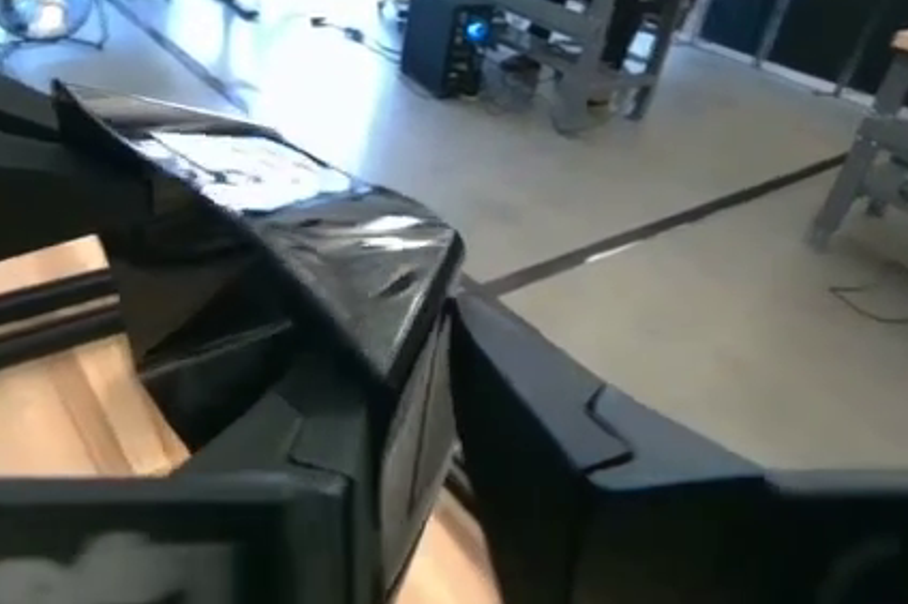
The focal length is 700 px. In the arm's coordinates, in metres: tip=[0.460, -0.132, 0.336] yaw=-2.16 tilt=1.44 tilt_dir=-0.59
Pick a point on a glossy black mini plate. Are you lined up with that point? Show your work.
Glossy black mini plate: pixel (328, 243)
Spot straight below the gripper: (431, 333)
Error right in the picture ≈ -0.017 m
Error up in the picture ≈ 0.006 m
Picture right, in the arm's axes = (cos(yaw), sin(yaw)) = (cos(-2.16), sin(-2.16)) = (-0.556, -0.831)
Picture up, in the arm's axes = (-sin(yaw), cos(yaw)) = (0.831, -0.556)
Move = error right × picture right + error up × picture up = -0.017 × (-0.556, -0.831) + 0.006 × (0.831, -0.556) = (0.014, 0.011) m
Goal = tip + move = (0.460, -0.132) + (0.014, 0.011) = (0.474, -0.121) m
Length of the move = √(0.014² + 0.011²) = 0.018 m
Lined up (within 0.02 m)? 0.018 < 0.02, so yes
